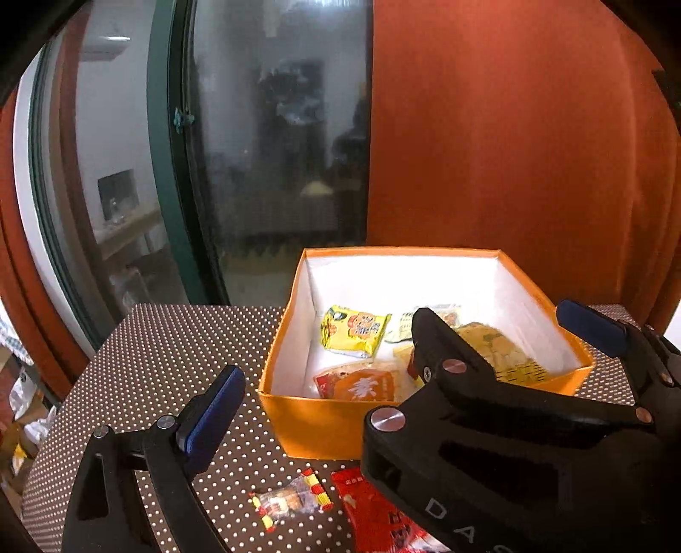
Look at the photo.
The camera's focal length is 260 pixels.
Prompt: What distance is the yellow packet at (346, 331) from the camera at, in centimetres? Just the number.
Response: 36.2

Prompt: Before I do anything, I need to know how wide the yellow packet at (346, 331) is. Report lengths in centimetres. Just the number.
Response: 8.7

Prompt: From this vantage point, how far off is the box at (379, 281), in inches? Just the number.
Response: 15.4

